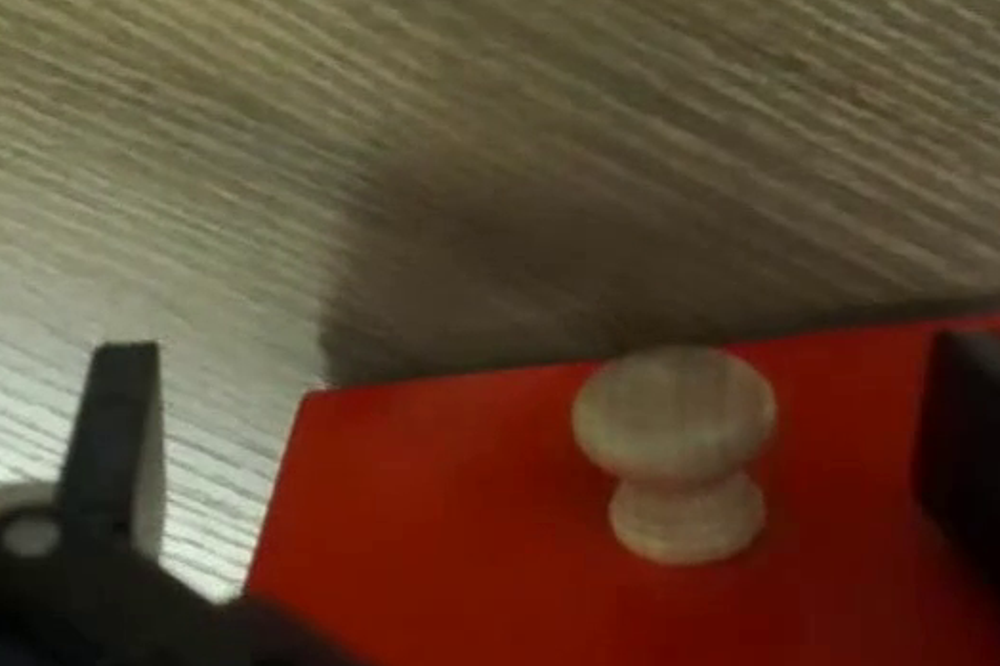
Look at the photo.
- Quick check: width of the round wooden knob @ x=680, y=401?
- around 2.1 cm
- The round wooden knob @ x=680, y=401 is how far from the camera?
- around 18.0 cm
